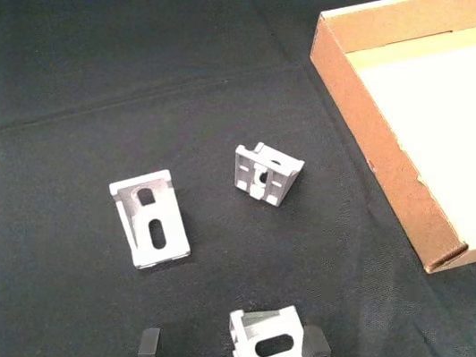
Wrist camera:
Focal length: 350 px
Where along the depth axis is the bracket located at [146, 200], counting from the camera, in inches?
9.1
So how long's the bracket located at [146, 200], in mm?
54
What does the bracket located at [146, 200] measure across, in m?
0.035
